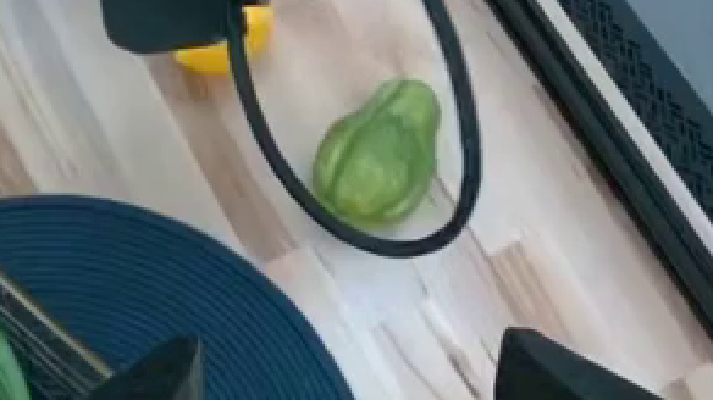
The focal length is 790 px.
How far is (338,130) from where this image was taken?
0.460m

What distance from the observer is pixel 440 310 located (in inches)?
18.96

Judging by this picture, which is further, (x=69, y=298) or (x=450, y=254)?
(x=450, y=254)

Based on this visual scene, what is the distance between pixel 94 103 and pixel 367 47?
0.183 m

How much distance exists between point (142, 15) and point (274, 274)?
0.666 ft

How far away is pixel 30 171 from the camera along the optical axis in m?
0.472

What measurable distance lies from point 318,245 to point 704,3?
1.467 metres

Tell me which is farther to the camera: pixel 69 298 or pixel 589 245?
pixel 589 245

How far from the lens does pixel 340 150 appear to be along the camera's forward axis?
45.0cm

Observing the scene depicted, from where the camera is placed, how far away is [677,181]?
0.526 metres

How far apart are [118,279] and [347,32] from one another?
0.223 metres

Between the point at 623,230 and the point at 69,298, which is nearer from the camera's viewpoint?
the point at 69,298

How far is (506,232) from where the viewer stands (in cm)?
50.6

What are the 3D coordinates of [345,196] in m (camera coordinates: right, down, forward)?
(-0.008, -0.002, 0.445)

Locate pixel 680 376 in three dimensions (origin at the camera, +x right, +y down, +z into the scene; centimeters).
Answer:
(19.1, 10.6, 49.1)

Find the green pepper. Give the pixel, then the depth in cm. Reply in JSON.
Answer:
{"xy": [377, 154], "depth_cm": 44.9}

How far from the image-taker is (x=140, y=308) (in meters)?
0.452

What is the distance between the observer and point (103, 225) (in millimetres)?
466
